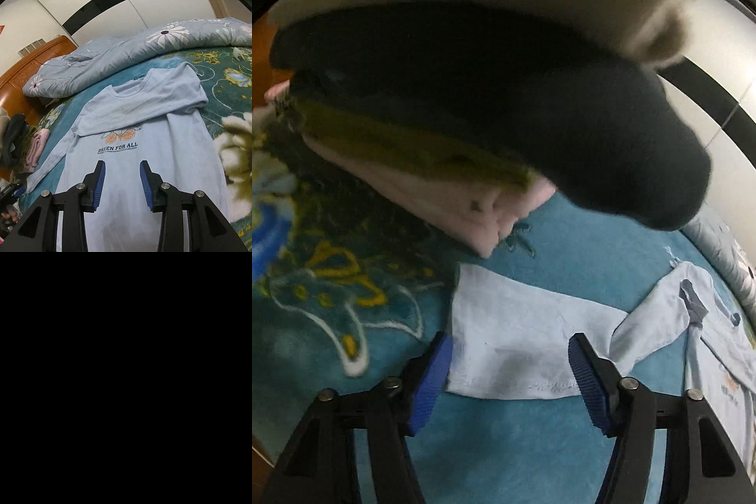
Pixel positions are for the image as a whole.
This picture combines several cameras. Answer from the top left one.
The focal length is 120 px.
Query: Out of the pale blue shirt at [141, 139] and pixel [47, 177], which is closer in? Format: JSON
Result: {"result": "pale blue shirt at [141, 139]"}
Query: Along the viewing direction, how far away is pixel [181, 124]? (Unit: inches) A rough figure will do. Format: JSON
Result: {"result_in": 7}
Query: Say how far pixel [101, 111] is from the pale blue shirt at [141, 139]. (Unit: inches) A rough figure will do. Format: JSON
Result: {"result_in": 7}
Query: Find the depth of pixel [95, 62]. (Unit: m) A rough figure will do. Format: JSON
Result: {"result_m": 0.61}
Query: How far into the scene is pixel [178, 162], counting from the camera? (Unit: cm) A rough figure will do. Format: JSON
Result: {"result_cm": 14}
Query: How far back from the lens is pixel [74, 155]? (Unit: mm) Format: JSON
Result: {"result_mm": 264}
